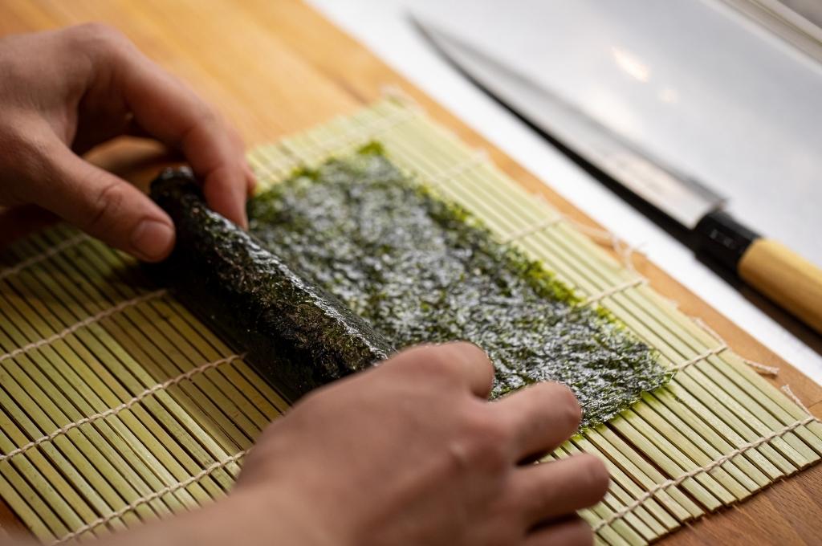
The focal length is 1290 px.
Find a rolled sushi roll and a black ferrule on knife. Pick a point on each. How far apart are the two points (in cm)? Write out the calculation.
Rolled sushi roll: at (258, 297), depth ≈ 53.3 cm
Black ferrule on knife: at (723, 238), depth ≈ 60.2 cm
Offset in the image plane ≈ 21.1 cm
Depth offset = 60.2 - 53.3 = 6.9 cm
Total distance = √(offset in the image plane² + depth offset²) = √(21.1² + 6.9²) = 22.2 cm
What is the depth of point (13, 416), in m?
0.529
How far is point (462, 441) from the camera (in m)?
0.443
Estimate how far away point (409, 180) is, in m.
0.632
